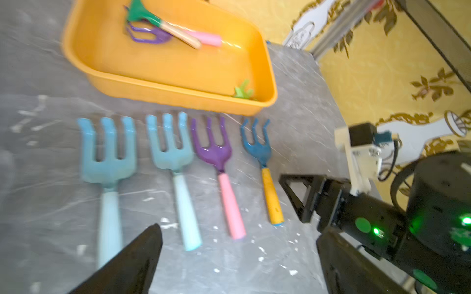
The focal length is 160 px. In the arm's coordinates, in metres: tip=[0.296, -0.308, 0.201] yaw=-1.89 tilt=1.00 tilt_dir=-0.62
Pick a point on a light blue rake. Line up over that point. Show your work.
Light blue rake: at (107, 157)
Going straight down, the gripper lands at: (185, 232)
Offset right in the picture: about -0.125 m
Offset up in the picture: about 0.094 m
Picture right, in the arm's axes = (cos(yaw), sin(yaw)) = (cos(-1.89), sin(-1.89)) = (-0.314, -0.949)
Picture up, in the arm's axes = (-sin(yaw), cos(yaw)) = (0.949, -0.314)
Move = offset right * picture right + offset up * picture up = -0.125 * (-0.314, -0.949) + 0.094 * (0.949, -0.314) = (0.128, 0.089) m
Target = tip + move = (0.296, -0.308) + (0.128, 0.089) = (0.424, -0.219) m
Distance to move = sqrt(0.128^2 + 0.089^2) = 0.156 m
Already lined up (within 0.02 m)? 0.156 >= 0.02, so no
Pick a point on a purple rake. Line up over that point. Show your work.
Purple rake: at (216, 152)
Going straight down, the gripper lands at: (185, 232)
Offset right in the picture: about 0.043 m
Offset up in the picture: about 0.129 m
Picture right, in the arm's axes = (cos(yaw), sin(yaw)) = (cos(-1.89), sin(-1.89)) = (-0.314, -0.949)
Picture up, in the arm's axes = (-sin(yaw), cos(yaw)) = (0.949, -0.314)
Move = offset right * picture right + offset up * picture up = 0.043 * (-0.314, -0.949) + 0.129 * (0.949, -0.314) = (0.109, -0.081) m
Target = tip + move = (0.296, -0.308) + (0.109, -0.081) = (0.405, -0.389) m
Distance to move = sqrt(0.109^2 + (-0.081)^2) = 0.136 m
Already lined up (within 0.02 m)? 0.136 >= 0.02, so no
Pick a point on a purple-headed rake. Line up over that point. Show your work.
Purple-headed rake: at (161, 36)
Going straight down, the gripper lands at: (185, 232)
Offset right in the picture: about -0.101 m
Offset up in the picture: about 0.359 m
Picture right, in the arm's axes = (cos(yaw), sin(yaw)) = (cos(-1.89), sin(-1.89)) = (-0.314, -0.949)
Picture up, in the arm's axes = (-sin(yaw), cos(yaw)) = (0.949, -0.314)
Move = offset right * picture right + offset up * picture up = -0.101 * (-0.314, -0.949) + 0.359 * (0.949, -0.314) = (0.372, -0.017) m
Target = tip + move = (0.296, -0.308) + (0.372, -0.017) = (0.668, -0.325) m
Distance to move = sqrt(0.372^2 + (-0.017)^2) = 0.372 m
Already lined up (within 0.02 m)? 0.372 >= 0.02, so no
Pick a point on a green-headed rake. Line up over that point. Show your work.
Green-headed rake: at (138, 15)
Going straight down, the gripper lands at: (185, 232)
Offset right in the picture: about -0.144 m
Offset up in the picture: about 0.366 m
Picture right, in the arm's axes = (cos(yaw), sin(yaw)) = (cos(-1.89), sin(-1.89)) = (-0.314, -0.949)
Picture up, in the arm's axes = (-sin(yaw), cos(yaw)) = (0.949, -0.314)
Move = offset right * picture right + offset up * picture up = -0.144 * (-0.314, -0.949) + 0.366 * (0.949, -0.314) = (0.393, 0.022) m
Target = tip + move = (0.296, -0.308) + (0.393, 0.022) = (0.689, -0.286) m
Distance to move = sqrt(0.393^2 + 0.022^2) = 0.394 m
Already lined up (within 0.02 m)? 0.394 >= 0.02, so no
